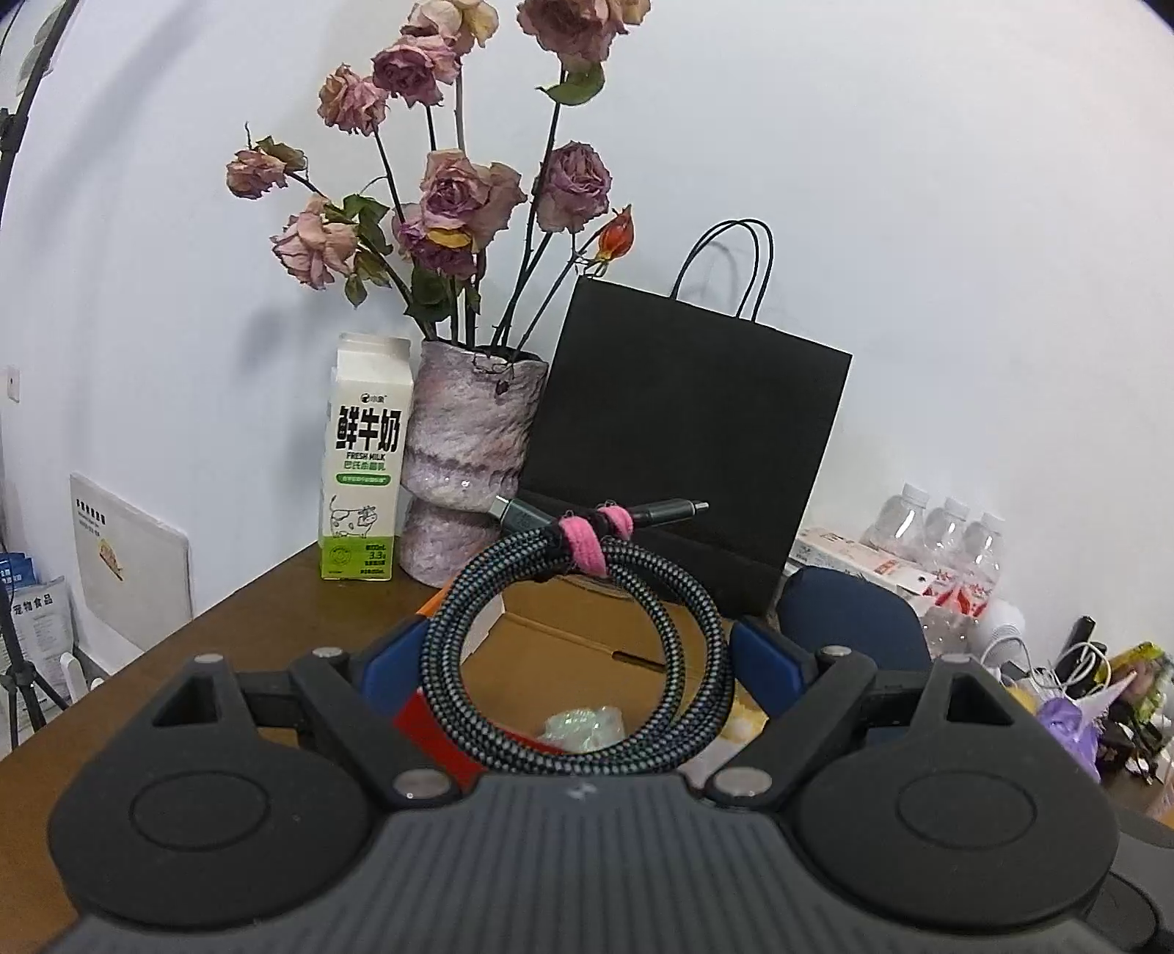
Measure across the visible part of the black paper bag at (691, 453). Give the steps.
True span ~ 25.2 cm
Endpoints: (538, 406), (810, 491)
Span in the image = sqrt((810 - 538)**2 + (491 - 406)**2) = 285 px
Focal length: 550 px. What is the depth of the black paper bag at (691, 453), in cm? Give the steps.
Distance = focal length * true span / span in the image = 550 * 25.2 / 285 = 48.6 cm
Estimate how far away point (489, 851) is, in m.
0.047
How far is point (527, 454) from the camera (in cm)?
49.7
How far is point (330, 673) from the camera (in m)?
0.087
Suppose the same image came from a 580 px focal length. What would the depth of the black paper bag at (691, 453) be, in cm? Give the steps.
Distance = focal length * true span / span in the image = 580 * 25.2 / 285 = 51.3 cm
